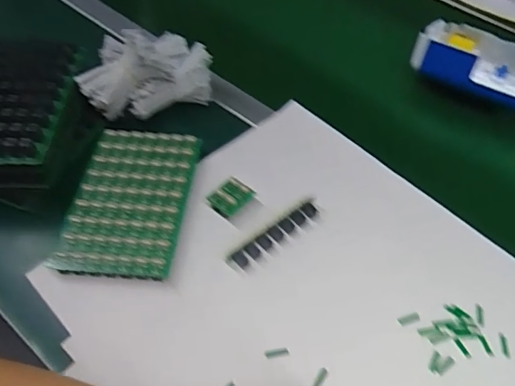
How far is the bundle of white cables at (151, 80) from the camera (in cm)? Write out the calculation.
Opposite edges: (75, 78), (211, 74)
Physical size: about 17.3 cm
Apparent size = sqrt((211 - 75)^2 + (78 - 74)^2) = 136 px
Focal length: about 460 px
Depth = focal length * physical size / apparent size = 460 * 17.3 / 136 = 58.5 cm
